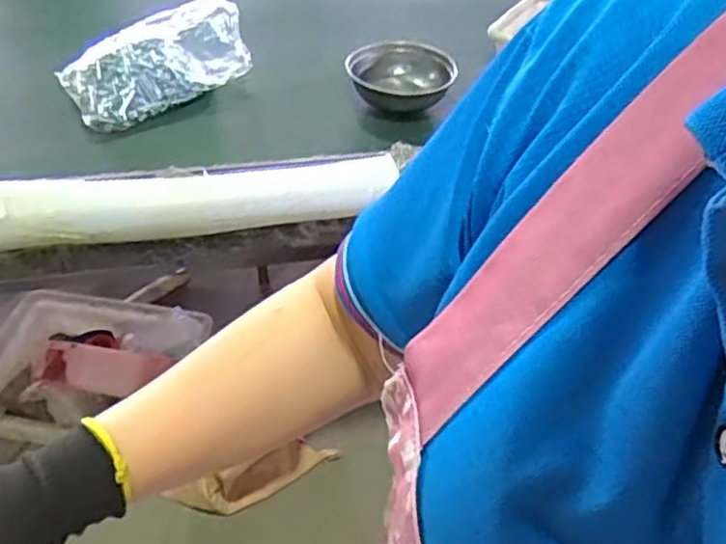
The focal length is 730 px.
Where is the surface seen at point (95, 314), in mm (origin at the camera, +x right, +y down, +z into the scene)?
(-697, 112, 1895)

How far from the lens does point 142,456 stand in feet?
1.199

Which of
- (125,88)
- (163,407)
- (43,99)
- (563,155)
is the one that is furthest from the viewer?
(43,99)

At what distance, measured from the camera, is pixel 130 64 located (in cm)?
103.9

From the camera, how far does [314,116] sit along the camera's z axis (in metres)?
1.143

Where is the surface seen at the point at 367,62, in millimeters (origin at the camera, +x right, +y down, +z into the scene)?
(7, -319, 1107)

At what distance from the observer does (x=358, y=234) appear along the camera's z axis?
0.398 meters

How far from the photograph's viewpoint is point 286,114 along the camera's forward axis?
111.8 centimetres

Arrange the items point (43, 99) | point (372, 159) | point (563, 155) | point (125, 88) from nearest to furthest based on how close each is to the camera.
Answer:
point (563, 155) → point (372, 159) → point (125, 88) → point (43, 99)

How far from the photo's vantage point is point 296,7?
146.3 cm

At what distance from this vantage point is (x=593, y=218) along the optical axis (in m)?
0.230

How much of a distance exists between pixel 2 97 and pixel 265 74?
0.401 meters

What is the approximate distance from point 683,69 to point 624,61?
0.021 metres

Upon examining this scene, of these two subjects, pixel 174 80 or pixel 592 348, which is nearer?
pixel 592 348

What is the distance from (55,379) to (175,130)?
854 mm

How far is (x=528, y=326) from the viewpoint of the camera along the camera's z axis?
0.236 meters

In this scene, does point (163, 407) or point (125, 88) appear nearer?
point (163, 407)

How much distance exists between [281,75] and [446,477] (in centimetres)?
99.7

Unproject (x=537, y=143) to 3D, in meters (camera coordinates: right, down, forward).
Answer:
(0.062, -0.046, 0.260)

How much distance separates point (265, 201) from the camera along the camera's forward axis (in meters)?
0.886

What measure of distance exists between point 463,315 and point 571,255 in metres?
0.044

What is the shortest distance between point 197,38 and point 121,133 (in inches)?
7.80
